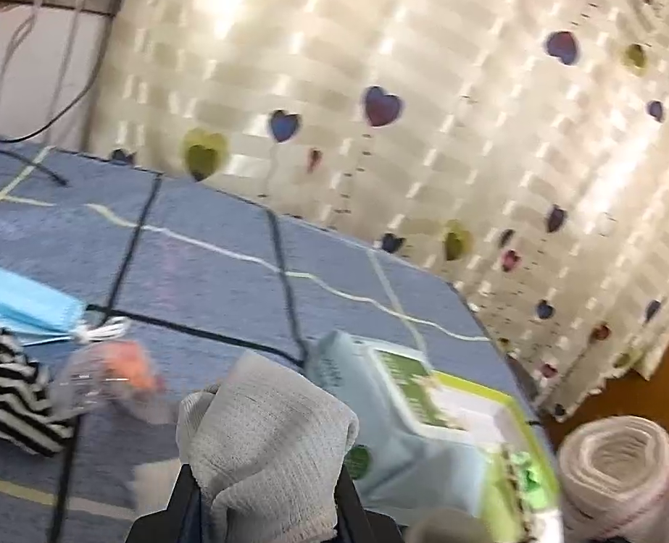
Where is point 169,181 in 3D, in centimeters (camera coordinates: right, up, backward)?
(-20.9, 12.5, -55.1)

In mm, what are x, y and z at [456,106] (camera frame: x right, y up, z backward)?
(193, 262, -645)

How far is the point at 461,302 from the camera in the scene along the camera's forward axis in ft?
2.30

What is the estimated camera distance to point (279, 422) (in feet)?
0.34

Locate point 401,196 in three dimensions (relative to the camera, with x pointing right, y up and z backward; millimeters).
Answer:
(113, 126, -733)

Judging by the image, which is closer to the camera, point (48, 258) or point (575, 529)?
point (575, 529)

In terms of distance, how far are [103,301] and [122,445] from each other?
0.13 meters

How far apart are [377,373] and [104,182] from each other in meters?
0.39

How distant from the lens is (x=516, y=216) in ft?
2.52

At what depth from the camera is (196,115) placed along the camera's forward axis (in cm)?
56.8

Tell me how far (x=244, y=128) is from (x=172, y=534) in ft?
1.87

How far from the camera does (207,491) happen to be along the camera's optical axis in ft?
0.31

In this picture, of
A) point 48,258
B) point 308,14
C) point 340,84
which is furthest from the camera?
point 340,84

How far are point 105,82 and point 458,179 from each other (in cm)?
56.9

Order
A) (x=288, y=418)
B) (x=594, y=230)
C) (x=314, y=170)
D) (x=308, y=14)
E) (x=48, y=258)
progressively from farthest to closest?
1. (x=594, y=230)
2. (x=314, y=170)
3. (x=308, y=14)
4. (x=48, y=258)
5. (x=288, y=418)

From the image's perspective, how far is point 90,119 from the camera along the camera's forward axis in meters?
0.53

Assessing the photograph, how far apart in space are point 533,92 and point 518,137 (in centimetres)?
8.9

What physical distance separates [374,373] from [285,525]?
0.733ft

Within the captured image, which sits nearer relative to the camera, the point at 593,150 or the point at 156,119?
the point at 156,119

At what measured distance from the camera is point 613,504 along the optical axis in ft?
0.33

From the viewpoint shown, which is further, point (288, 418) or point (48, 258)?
point (48, 258)

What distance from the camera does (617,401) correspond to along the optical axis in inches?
38.04

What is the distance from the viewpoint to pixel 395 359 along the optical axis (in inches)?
12.81
